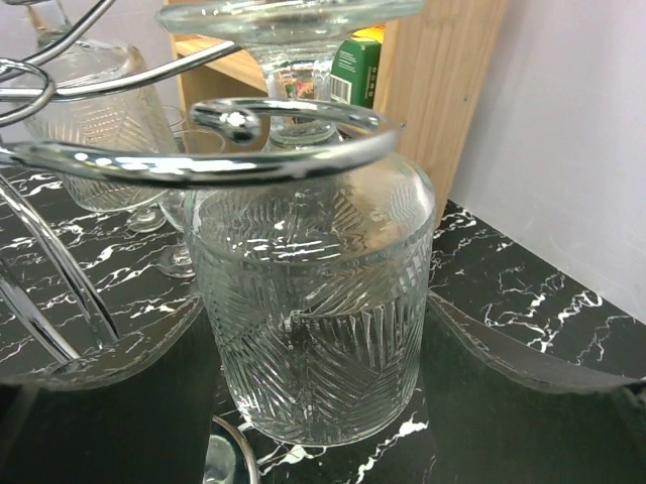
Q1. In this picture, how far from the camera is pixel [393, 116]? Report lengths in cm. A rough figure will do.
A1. 38

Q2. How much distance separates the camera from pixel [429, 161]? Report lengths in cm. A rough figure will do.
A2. 48

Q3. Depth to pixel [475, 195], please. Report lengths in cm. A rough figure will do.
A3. 64

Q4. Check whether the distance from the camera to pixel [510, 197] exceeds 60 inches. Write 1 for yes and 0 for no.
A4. 0

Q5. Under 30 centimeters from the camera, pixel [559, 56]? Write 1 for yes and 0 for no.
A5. 0

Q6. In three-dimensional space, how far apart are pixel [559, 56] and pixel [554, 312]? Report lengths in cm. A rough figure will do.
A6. 31

